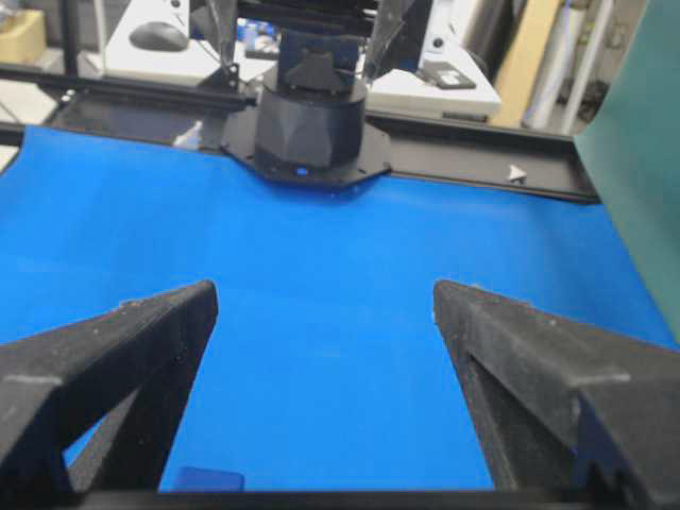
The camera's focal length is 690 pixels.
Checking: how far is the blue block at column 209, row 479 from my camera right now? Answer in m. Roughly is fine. 0.40 m
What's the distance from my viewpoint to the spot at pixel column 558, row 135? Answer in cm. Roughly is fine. 97 cm
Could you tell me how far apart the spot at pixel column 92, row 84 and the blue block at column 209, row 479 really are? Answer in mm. 635 mm
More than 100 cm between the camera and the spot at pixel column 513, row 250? no
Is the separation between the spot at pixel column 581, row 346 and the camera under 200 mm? yes
